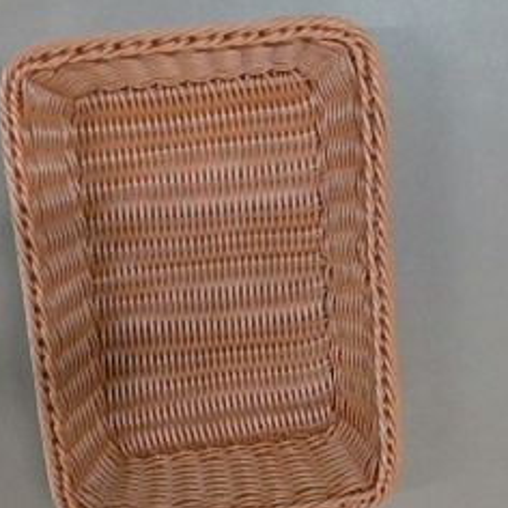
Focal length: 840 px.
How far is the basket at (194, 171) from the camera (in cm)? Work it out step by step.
Actual size ≈ 23.9 cm
Edge pixels: (25, 294), (387, 260)
Apparent size = sqrt((387 - 25)^2 + (294 - 260)^2) = 364 px
Distance = focal length * actual size / apparent size = 840 * 23.9 / 364 = 55.2 cm
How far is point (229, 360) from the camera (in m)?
0.619
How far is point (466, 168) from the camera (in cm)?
59.9
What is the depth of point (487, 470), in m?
0.646
